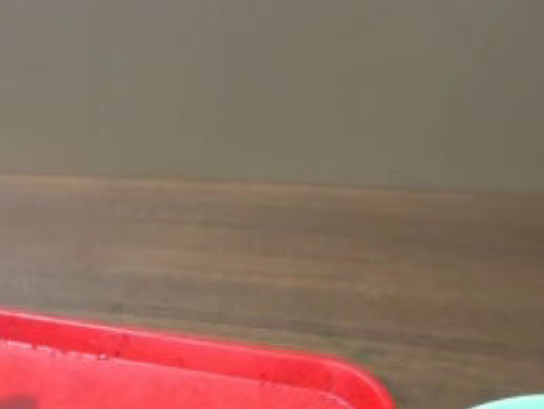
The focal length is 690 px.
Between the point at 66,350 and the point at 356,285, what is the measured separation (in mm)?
197

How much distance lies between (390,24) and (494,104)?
0.109 m

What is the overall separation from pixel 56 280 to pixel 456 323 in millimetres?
290

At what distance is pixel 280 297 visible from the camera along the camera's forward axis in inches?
18.54

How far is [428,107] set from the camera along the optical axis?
584 millimetres

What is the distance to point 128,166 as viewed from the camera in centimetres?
68.3

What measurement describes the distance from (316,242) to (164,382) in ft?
0.620

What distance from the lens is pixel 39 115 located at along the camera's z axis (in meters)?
0.684

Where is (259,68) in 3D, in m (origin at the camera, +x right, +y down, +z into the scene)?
(-0.011, -0.119, 0.606)

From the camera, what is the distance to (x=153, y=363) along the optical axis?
1.335ft

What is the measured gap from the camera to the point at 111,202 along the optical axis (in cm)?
63.4

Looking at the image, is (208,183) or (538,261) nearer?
(538,261)

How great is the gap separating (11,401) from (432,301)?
266 millimetres

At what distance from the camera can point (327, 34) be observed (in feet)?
1.900

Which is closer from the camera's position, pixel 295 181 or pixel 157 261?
pixel 157 261

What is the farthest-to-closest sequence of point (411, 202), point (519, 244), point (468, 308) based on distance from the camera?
1. point (411, 202)
2. point (519, 244)
3. point (468, 308)

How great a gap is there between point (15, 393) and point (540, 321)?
1.043 feet

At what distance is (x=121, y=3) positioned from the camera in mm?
611

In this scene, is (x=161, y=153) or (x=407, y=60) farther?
(x=161, y=153)

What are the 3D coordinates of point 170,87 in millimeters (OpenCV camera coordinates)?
(-94, -108, 635)

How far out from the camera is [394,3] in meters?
0.554

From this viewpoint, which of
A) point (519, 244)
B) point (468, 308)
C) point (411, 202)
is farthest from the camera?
point (411, 202)

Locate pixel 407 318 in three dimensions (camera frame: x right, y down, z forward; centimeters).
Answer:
(8.6, 7.3, 43.8)
